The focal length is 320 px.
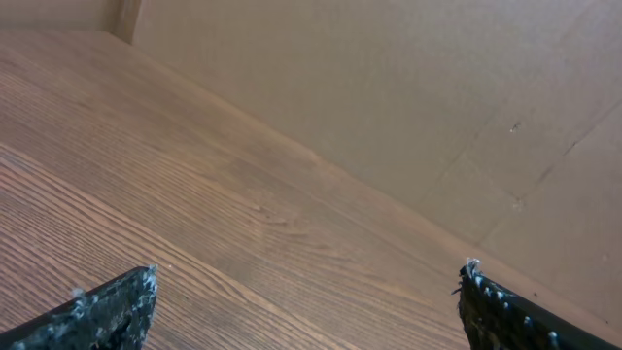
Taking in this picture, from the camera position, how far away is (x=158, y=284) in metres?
0.26

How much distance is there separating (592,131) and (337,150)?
0.43 metres

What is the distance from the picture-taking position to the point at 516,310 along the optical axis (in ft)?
0.23

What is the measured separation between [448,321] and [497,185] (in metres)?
0.31

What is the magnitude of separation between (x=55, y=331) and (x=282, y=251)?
30.5 cm

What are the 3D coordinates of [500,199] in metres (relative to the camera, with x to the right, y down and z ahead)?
(0.358, 0.045, 0.594)

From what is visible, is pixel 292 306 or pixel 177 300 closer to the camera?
pixel 177 300

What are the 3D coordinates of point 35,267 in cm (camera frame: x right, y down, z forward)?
(-19.9, 6.6, 22.6)

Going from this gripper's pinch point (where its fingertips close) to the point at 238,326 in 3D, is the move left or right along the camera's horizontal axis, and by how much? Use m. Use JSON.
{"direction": "left", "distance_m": 0.059}

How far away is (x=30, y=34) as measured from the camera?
48.6 cm

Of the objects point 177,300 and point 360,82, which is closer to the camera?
point 177,300

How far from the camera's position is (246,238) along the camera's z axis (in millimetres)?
349

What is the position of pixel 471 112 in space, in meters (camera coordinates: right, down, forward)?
(0.280, -0.111, 0.547)

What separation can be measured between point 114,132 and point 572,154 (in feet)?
2.33

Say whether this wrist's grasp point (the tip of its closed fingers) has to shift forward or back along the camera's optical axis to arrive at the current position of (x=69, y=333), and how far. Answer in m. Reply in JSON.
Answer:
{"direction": "back", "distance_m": 0.032}

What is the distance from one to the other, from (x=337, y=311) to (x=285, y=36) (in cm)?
46.3

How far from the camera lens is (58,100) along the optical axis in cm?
38.9

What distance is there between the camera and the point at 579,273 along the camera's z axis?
61.5 cm

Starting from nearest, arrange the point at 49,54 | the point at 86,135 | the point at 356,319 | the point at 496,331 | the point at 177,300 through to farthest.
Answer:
the point at 496,331 → the point at 177,300 → the point at 356,319 → the point at 86,135 → the point at 49,54

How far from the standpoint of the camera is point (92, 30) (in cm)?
61.0

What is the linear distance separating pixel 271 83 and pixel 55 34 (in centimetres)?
36.9

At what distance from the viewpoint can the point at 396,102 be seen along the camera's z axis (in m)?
0.57

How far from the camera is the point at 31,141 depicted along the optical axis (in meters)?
0.32

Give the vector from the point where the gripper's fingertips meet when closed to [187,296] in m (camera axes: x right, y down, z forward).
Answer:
(-0.103, 0.067, 0.167)

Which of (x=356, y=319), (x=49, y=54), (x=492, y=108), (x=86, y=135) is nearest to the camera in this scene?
(x=356, y=319)

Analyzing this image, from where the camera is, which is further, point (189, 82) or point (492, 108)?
point (189, 82)

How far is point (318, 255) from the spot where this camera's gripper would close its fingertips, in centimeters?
29.4
